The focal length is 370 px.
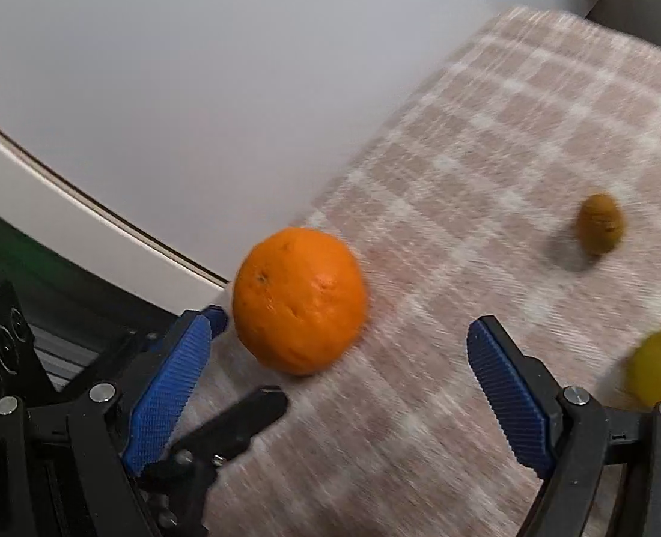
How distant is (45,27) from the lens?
11.6 centimetres

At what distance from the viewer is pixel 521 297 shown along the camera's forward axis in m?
0.156

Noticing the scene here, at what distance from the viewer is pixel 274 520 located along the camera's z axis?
0.167m

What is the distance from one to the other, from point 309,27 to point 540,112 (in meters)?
0.154

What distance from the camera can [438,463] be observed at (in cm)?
14.4

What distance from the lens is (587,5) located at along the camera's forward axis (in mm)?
312

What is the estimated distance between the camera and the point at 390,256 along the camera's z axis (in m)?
0.203

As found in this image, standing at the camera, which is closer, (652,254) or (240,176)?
(652,254)

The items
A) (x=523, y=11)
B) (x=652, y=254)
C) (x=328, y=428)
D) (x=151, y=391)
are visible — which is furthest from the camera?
(x=523, y=11)

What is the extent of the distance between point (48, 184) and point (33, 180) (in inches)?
0.42

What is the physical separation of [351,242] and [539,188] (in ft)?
0.372

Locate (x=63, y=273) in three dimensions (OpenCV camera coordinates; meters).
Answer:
(-0.186, 0.010, 0.210)

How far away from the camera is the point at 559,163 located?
0.549 feet

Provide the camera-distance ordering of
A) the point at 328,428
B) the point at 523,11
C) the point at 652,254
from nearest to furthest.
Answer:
the point at 652,254, the point at 328,428, the point at 523,11

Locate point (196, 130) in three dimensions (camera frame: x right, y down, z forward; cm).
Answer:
(-8.2, -8.1, 20.2)

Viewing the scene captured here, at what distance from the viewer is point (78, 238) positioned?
0.639 feet

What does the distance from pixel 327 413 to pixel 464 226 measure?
0.397 ft

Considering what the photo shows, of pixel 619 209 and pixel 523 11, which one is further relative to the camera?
pixel 523 11

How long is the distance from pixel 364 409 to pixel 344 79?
0.683 ft

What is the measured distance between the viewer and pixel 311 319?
16.2 centimetres

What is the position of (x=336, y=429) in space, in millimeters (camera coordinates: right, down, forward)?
(3, 82, 176)

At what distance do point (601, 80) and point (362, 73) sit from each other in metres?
0.168

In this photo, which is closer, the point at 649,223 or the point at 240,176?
the point at 649,223
